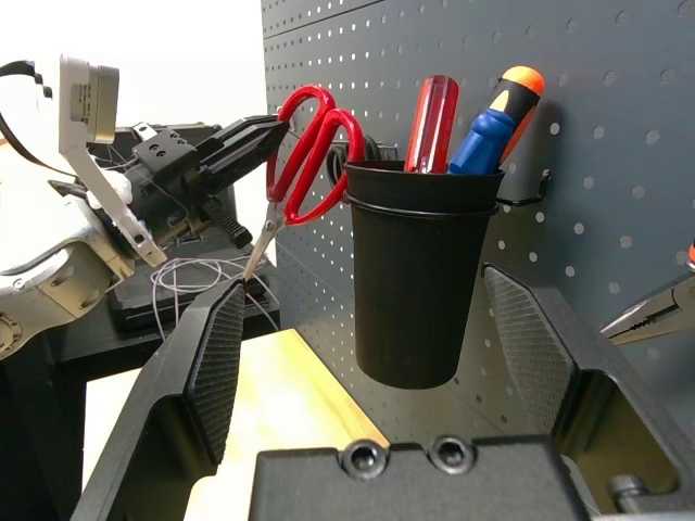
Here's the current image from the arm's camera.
<question>How far is the black cup holder at (422, 283) located from point (507, 138) (millimeters)?</question>
<answer>87</answer>
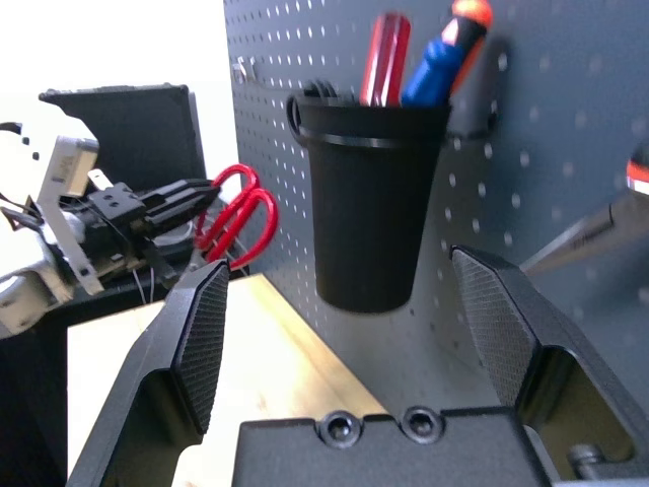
<question>How far is point (629, 379) located from point (123, 211) (millimeters)?</question>
<answer>337</answer>
